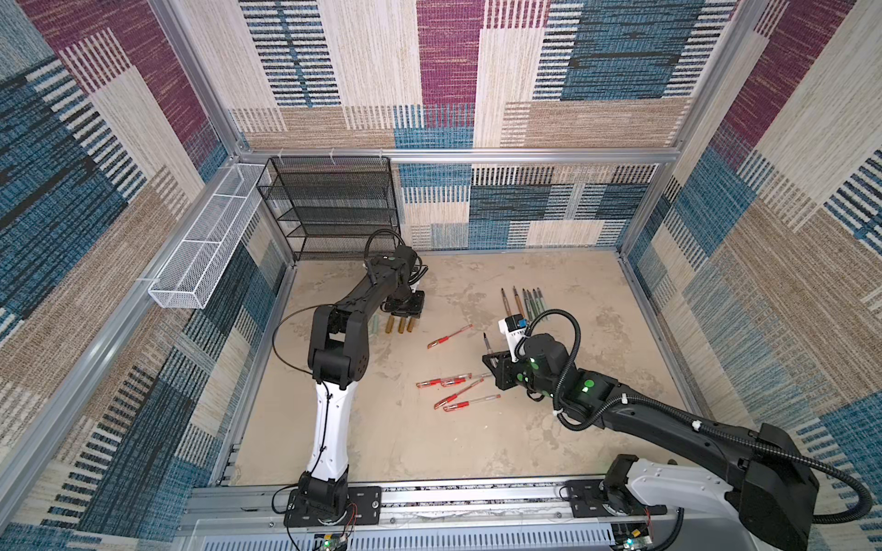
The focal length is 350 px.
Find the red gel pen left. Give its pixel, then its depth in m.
(442, 383), 0.921 m
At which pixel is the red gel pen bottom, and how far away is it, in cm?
(457, 405), 88.7 cm
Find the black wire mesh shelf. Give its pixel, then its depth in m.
(347, 206), 1.114 m
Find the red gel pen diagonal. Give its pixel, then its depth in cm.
(451, 397), 90.2 cm
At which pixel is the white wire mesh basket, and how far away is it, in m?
(186, 278), 0.713 m
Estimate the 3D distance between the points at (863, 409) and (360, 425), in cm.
94.2
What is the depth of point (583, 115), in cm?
90.2
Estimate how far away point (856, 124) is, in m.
0.550
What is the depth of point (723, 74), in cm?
79.8
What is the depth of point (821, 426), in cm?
61.9
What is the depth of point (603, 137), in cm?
94.6
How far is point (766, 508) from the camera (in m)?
0.413
